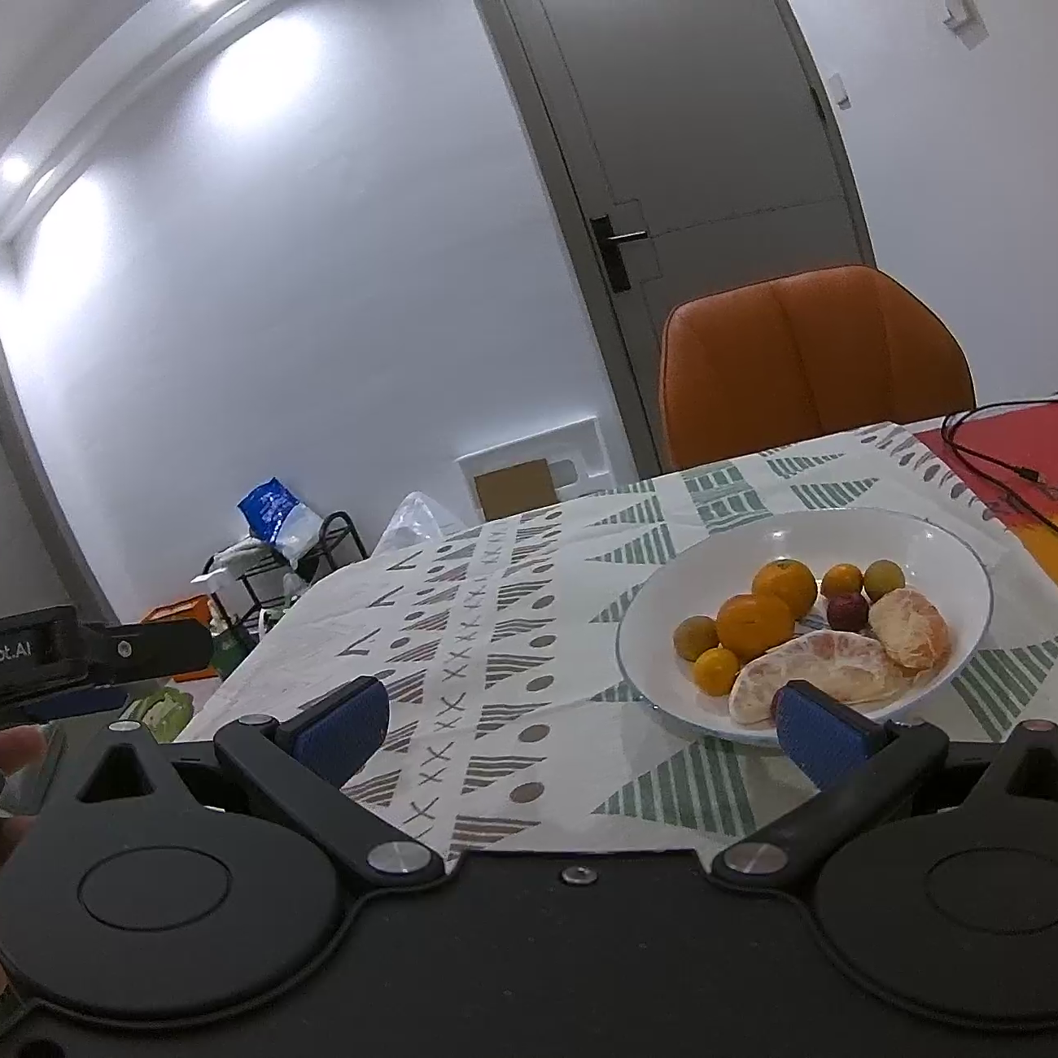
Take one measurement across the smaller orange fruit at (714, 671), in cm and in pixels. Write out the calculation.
Actual size ≈ 2.6 cm
Edges: (704, 693), (725, 649)
Apparent size = sqrt((725 - 704)^2 + (693 - 649)^2) = 49 px
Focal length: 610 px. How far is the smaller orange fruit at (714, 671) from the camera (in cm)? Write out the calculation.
Depth = focal length * actual size / apparent size = 610 * 2.6 / 49 = 32.4 cm
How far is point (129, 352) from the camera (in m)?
1.827
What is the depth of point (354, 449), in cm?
193.7
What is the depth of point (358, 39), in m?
1.349
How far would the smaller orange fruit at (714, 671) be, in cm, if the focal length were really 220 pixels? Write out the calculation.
Depth = focal length * actual size / apparent size = 220 * 2.6 / 49 = 11.7 cm
